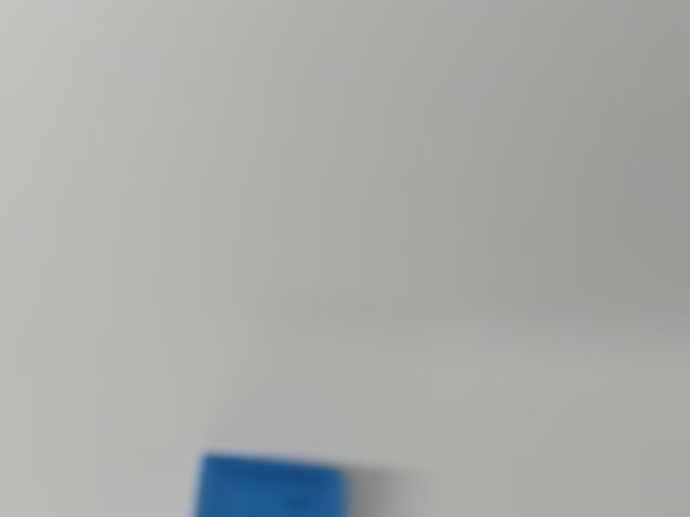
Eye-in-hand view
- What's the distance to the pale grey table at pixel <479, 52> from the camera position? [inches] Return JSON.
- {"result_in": 16.7}
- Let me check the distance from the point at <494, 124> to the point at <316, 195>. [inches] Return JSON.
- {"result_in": 2.6}
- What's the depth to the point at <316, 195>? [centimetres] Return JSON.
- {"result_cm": 43.9}
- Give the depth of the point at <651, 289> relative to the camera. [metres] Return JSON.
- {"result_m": 0.458}
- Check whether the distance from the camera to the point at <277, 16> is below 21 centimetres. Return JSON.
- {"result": false}
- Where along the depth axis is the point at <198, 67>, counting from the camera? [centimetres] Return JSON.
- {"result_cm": 42.1}
